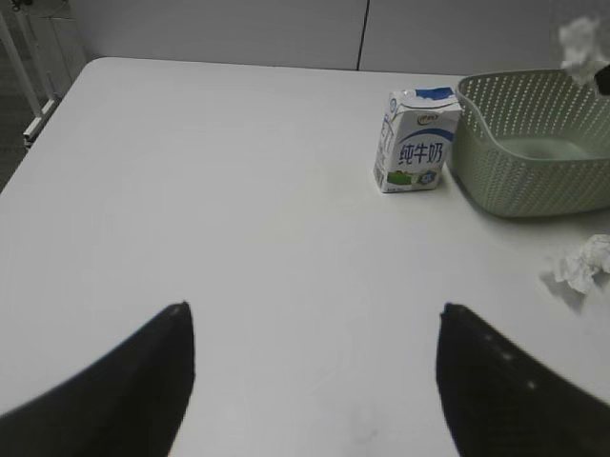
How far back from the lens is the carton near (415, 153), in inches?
Depth: 18.1 inches.
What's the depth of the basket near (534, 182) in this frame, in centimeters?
41.6 centimeters or so.
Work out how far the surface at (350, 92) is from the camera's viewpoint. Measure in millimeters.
That's 650 millimeters.
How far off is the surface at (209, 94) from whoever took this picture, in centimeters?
Depth: 62.7 centimeters.
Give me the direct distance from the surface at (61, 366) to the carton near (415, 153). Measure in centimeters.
That's roughly 35.2 centimeters.
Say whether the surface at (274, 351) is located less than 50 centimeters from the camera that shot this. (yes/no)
Yes.
